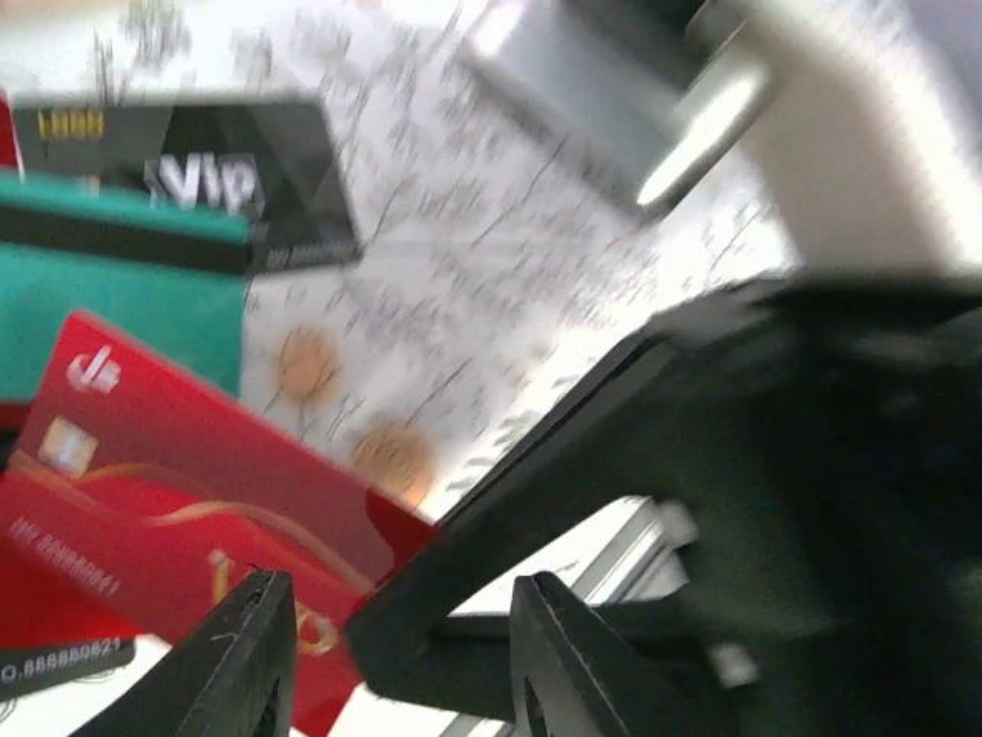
Operator: At a constant speed, which of the black VIP card near (235, 157) or the red card near (163, 495) would the camera reach sooner if heading straight for it?
Robot: the red card
Operator: If you covered the half of the photo that doesn't show the red card near (163, 495), which half would stay visible, right or left?
Robot: left
Operator: Once the picture is rotated 180 degrees, which would have the smaller top-origin y pixel value, the black VIP card near (235, 157) or the red card near (163, 495)?
Robot: the red card
Operator: Scanning this photo from top to bottom, which of the black VIP card near (235, 157) or the red card near (163, 495) do you reach last?
Robot: the red card
